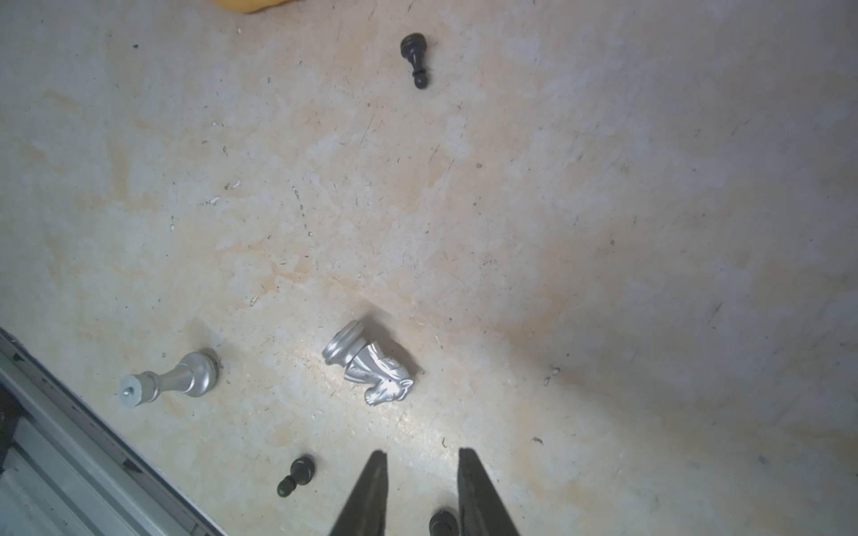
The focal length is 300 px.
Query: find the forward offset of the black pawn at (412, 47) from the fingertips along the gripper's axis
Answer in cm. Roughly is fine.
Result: 15 centimeters
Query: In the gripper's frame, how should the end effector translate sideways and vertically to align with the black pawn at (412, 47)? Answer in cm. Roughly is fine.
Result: 1 centimeter to the left and 12 centimeters up
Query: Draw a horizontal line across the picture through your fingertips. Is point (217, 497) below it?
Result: yes
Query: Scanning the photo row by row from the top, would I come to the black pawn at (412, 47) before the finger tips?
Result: yes
